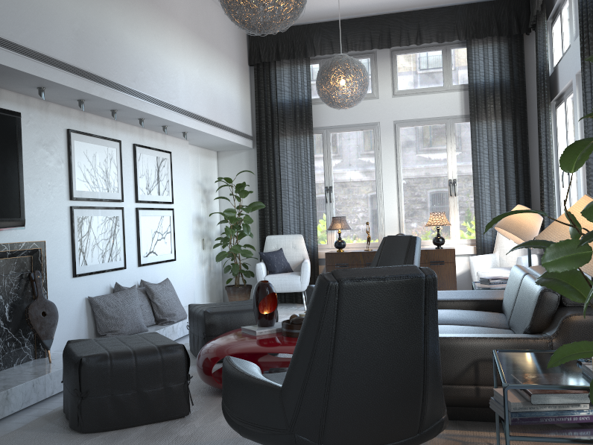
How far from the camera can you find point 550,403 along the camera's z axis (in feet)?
7.31

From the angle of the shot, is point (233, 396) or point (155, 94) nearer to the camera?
point (233, 396)

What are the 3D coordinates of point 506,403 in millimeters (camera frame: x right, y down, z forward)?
(677, 585, 2175)

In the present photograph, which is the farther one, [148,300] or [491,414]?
[148,300]

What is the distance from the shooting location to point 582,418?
89.4 inches

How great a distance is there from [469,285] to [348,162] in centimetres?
197

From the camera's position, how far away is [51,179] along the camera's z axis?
14.9 feet

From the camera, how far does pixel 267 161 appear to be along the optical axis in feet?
26.0

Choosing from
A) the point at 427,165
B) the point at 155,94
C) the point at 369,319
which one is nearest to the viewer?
the point at 369,319

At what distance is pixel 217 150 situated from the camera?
812 cm

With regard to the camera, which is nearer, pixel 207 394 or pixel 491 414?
pixel 491 414

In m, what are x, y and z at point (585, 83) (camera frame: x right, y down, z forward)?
(1.99, -0.96, 4.64)

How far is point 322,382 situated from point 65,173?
130 inches

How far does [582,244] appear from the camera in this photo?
1591 millimetres

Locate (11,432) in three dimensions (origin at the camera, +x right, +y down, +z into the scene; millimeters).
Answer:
(-1395, 1029, 3181)

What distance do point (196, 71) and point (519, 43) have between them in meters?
3.56

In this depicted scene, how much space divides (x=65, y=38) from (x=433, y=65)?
15.4ft

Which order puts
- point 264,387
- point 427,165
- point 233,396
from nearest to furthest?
point 264,387, point 233,396, point 427,165

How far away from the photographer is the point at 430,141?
7.63 meters

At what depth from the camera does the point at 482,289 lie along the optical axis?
4.92 meters

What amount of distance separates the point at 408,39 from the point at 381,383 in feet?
19.9

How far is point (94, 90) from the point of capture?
4.42m

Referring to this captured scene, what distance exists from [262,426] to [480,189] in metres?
5.69
